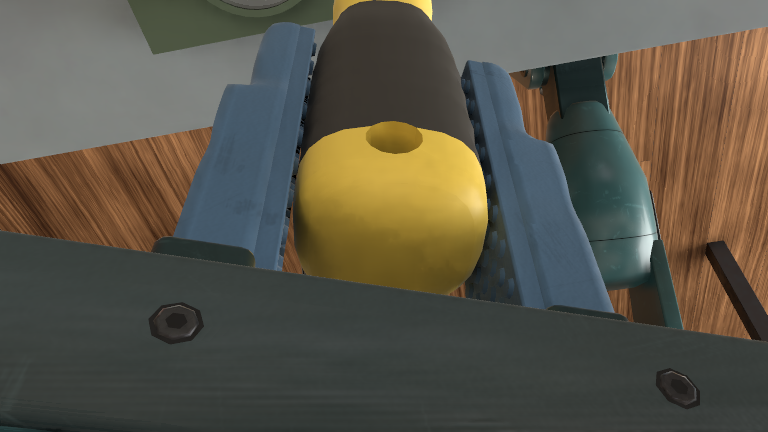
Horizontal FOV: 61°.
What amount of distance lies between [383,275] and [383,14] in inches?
2.59

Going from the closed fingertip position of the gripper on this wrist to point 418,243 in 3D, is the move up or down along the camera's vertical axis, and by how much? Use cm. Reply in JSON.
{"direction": "down", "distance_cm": 3.5}

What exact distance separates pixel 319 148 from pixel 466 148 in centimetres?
2.4

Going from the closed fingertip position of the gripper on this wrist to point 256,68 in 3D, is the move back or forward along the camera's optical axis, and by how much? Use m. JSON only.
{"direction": "back", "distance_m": 0.025}

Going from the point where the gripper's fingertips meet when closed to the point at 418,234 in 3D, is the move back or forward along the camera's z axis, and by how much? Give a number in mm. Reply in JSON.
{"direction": "back", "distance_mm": 53}

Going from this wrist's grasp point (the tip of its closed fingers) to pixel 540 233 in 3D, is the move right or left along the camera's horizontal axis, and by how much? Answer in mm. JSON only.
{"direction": "right", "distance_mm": 25}

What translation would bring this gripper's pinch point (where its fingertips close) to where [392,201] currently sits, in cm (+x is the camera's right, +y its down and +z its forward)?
(0.1, 2.9, -5.5)

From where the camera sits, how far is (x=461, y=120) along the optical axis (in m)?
0.113

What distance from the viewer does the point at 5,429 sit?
50 mm

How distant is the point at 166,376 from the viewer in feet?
0.181

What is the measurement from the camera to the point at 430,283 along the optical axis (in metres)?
0.104

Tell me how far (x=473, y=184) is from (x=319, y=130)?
0.027m

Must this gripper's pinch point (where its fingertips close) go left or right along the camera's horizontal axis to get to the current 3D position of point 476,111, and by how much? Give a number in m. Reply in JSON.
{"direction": "right", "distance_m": 0.019}

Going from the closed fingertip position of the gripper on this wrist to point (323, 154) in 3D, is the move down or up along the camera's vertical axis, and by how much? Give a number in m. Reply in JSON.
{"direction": "down", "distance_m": 0.021}

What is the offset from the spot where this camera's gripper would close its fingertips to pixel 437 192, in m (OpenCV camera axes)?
(0.008, 0.027, -0.054)

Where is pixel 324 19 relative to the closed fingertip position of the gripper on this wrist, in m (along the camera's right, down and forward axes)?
(-0.027, -0.059, 0.149)

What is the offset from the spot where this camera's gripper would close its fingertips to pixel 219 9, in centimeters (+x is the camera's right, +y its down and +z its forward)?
(-7.4, -6.3, 14.5)

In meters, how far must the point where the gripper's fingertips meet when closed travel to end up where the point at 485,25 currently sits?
0.235

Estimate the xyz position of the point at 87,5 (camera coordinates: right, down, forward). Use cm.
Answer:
(-16.2, -11.5, 35.5)

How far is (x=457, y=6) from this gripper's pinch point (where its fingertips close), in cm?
22.8
